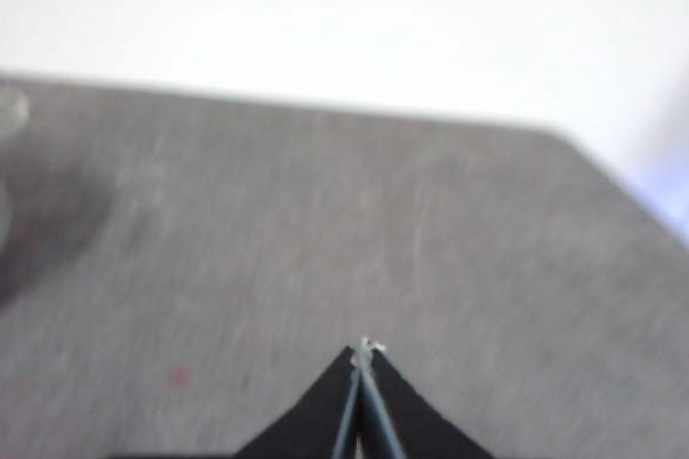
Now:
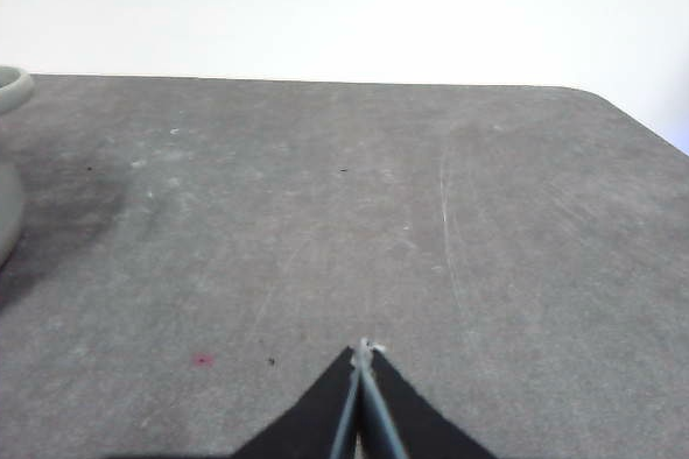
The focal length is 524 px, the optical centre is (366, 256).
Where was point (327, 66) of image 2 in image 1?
[312, 92]
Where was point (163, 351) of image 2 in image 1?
[143, 365]
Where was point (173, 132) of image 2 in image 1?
[158, 147]
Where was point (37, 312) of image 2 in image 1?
[20, 321]
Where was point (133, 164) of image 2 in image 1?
[118, 178]
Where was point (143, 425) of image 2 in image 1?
[121, 435]
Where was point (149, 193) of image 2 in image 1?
[133, 208]
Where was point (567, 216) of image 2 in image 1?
[530, 253]
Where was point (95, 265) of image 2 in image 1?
[77, 276]
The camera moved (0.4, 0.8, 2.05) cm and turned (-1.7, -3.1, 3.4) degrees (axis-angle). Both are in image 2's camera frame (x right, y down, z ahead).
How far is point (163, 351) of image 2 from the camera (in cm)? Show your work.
Match in image 1: (143, 365)
Lens distortion: small
Corrected for the turn = (143, 365) rotated by (1.7, 3.1, -3.4) degrees = (183, 359)
Disparity in x = 183 − 163 = 20 px
Pixels from centre = 183 − 366 = -183 px
Depth = (focal length × move right − pixels from centre × move ahead) ÷ disparity = (524 × 0.4 − (-183) × 2.05) ÷ 20 = (209.6 − (-375.15)) ÷ 20 = 584.75 ÷ 20 = 29.2 cm
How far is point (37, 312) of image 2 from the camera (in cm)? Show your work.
Match in image 1: (20, 321)
Lens distortion: small
Corrected for the turn = (20, 321) rotated by (1.7, 3.1, -3.4) degrees = (64, 322)
Disparity in x = 64 − 37 = 27 px
Pixels from centre = 64 − 366 = -302 px
Depth = (focal length × move right − pixels from centre × move ahead) ÷ disparity = (524 × 0.4 − (-302) × 2.05) ÷ 27 = (209.6 − (-619.1)) ÷ 27 = 828.7 ÷ 27 = 30.7 cm
